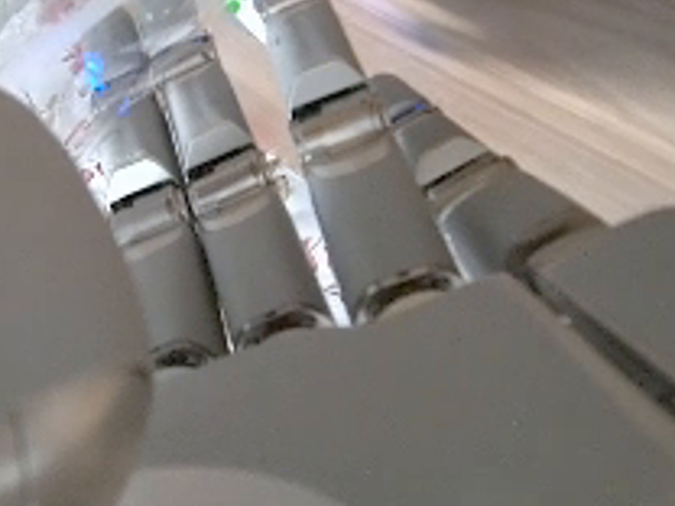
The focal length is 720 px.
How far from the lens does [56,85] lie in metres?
0.132

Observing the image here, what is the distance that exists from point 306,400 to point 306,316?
0.157 feet

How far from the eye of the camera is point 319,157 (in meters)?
0.121

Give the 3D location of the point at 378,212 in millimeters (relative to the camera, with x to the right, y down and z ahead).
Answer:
(5, -6, 114)

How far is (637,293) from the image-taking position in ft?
0.256

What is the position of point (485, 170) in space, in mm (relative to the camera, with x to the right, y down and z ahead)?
(21, -12, 121)

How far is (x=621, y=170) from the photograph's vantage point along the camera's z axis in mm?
197

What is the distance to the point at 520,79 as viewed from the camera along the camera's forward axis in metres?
0.189

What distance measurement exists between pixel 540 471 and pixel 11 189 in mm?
44

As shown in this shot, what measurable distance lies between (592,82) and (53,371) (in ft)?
0.480

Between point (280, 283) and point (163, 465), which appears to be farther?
point (280, 283)

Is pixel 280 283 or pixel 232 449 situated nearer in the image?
pixel 232 449

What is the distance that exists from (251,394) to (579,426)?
0.025m

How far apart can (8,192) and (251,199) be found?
0.224 ft

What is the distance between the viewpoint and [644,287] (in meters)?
0.078

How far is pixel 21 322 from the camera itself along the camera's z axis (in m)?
0.049

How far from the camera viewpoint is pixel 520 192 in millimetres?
117

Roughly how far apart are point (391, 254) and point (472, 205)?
0.015 metres

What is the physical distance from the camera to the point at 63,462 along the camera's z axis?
0.156 ft

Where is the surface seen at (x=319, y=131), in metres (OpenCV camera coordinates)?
(-0.004, -0.019, 0.123)
